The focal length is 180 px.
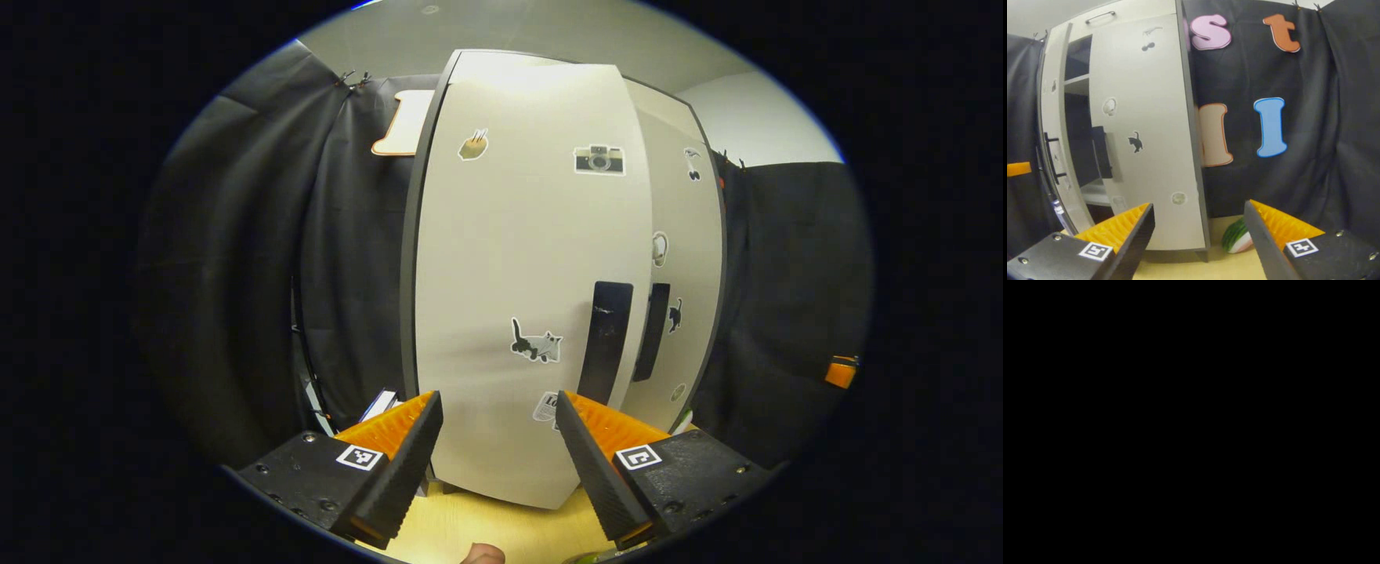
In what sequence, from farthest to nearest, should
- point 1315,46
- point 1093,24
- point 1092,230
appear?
point 1315,46 > point 1093,24 > point 1092,230

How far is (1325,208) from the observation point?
94.4cm

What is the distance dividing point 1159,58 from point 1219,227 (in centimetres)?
91.8

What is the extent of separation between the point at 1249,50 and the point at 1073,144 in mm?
979

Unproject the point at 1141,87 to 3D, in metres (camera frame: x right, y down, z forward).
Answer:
(-0.138, -0.156, 0.447)

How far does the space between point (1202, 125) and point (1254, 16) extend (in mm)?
766

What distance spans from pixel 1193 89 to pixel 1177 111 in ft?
0.28

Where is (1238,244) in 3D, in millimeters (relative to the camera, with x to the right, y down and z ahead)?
(190, 511, 636)

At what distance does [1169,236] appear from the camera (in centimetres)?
51.5

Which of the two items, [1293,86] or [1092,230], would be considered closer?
[1092,230]

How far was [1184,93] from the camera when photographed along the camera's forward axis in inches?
17.75

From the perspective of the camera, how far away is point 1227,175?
35.64 inches

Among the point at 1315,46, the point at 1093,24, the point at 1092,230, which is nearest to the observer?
the point at 1092,230

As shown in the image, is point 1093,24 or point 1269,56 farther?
point 1269,56

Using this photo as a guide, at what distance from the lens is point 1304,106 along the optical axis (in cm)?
82.8

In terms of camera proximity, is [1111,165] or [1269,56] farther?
[1269,56]

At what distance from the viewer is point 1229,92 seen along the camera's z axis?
2.702 feet

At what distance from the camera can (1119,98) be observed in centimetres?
45.0

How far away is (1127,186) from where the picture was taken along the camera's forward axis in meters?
0.48

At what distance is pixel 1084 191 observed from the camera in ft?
2.07

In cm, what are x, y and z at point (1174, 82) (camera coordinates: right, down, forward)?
(-5.0, -17.1, 44.5)

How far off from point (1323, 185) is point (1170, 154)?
1.06m

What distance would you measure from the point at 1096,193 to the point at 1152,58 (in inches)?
23.68
